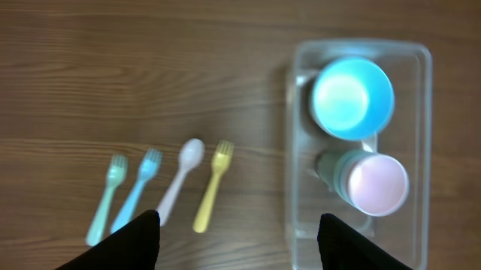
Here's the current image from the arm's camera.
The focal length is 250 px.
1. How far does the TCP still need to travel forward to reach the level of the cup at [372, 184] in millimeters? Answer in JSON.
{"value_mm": 169}
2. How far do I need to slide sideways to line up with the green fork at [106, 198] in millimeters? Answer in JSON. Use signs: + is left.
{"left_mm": 224}
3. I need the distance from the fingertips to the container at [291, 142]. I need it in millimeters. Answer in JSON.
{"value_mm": 336}
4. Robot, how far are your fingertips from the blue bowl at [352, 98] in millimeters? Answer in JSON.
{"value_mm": 375}
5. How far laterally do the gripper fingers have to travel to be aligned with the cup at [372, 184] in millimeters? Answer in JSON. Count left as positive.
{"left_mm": -159}
